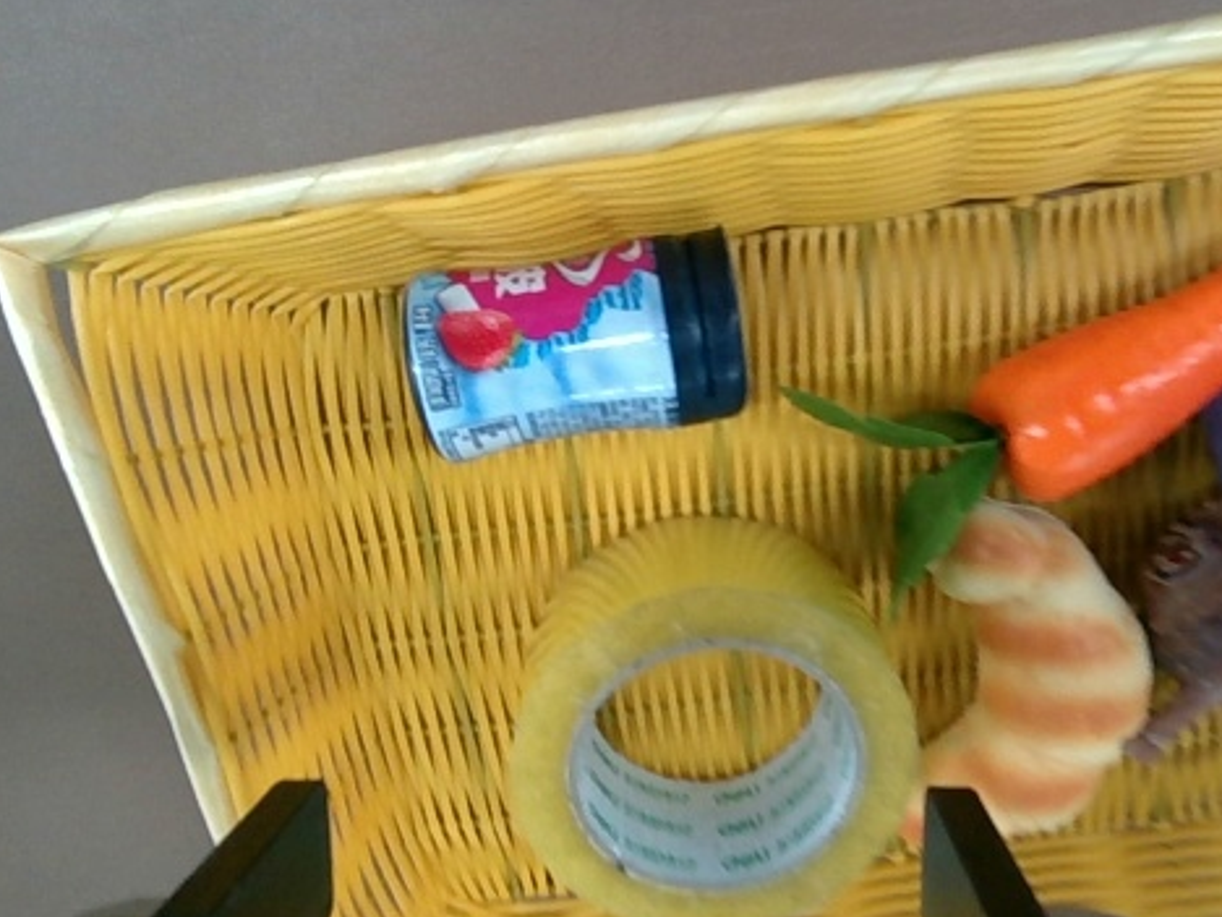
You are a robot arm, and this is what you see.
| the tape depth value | 0.27 meters. |
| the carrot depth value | 0.26 meters. |
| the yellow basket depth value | 0.21 meters. |
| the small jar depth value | 0.24 meters. |
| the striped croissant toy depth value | 0.29 meters. |
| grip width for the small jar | 0.04 meters. |
